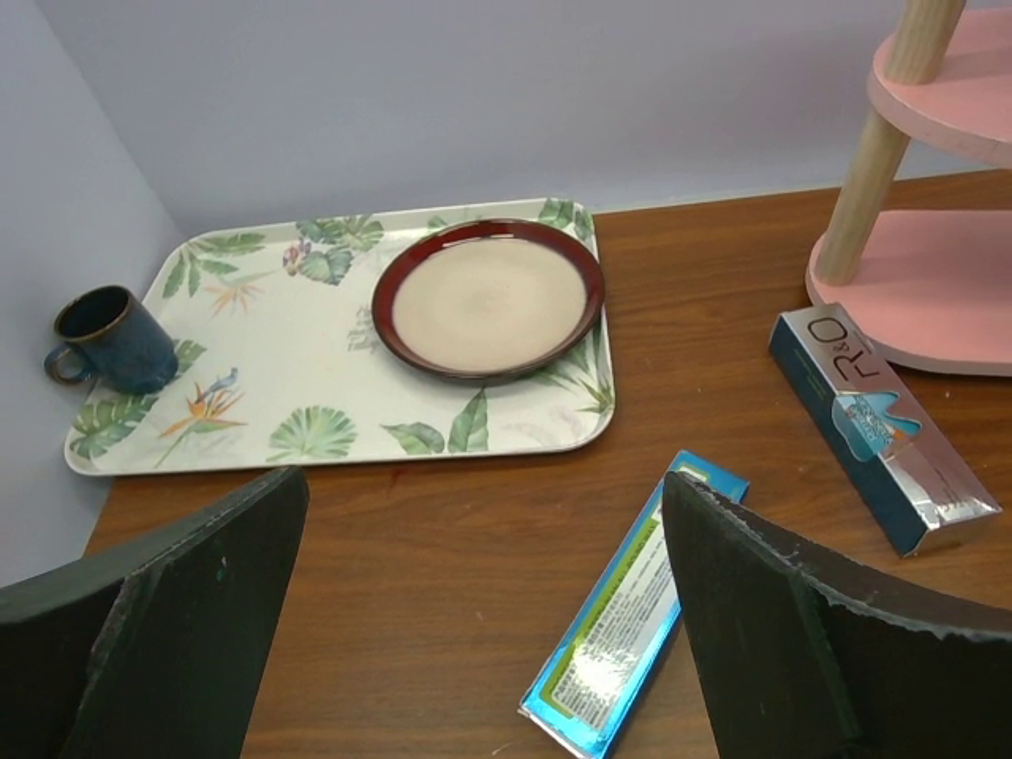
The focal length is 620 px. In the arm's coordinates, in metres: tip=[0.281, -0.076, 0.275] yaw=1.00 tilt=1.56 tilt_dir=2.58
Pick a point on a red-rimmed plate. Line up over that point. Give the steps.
Red-rimmed plate: at (486, 299)
Spot straight below the gripper: (548, 713)
Offset right in the picture: about -0.045 m
Offset up in the picture: about 0.341 m
Picture right, in the arm's axes = (cos(yaw), sin(yaw)) = (cos(1.00), sin(1.00)) = (0.540, 0.841)
Picture up, in the arm's axes = (-sin(yaw), cos(yaw)) = (-0.841, 0.540)
Move = offset right * picture right + offset up * picture up = -0.045 * (0.540, 0.841) + 0.341 * (-0.841, 0.540) = (-0.311, 0.146) m
New position = tip + move = (0.281, -0.076) + (-0.311, 0.146) = (-0.030, 0.070) m
Length of the move = sqrt((-0.311)^2 + 0.146^2) = 0.344 m
Lined up before moving (within 0.02 m)? 0.344 >= 0.02, so no
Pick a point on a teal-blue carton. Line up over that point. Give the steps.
Teal-blue carton: at (585, 691)
Spot straight below the gripper: (548, 713)
Offset right in the picture: about 0.019 m
Offset up in the picture: about 0.010 m
Picture right, in the arm's axes = (cos(yaw), sin(yaw)) = (cos(1.00), sin(1.00)) = (0.540, 0.841)
Picture up, in the arm's axes = (-sin(yaw), cos(yaw)) = (-0.841, 0.540)
Move = offset right * picture right + offset up * picture up = 0.019 * (0.540, 0.841) + 0.010 * (-0.841, 0.540) = (0.002, 0.021) m
New position = tip + move = (0.281, -0.076) + (0.002, 0.021) = (0.283, -0.055) m
Length of the move = sqrt(0.002^2 + 0.021^2) = 0.021 m
Lined up before moving (within 0.02 m)? 0.021 >= 0.02, so no
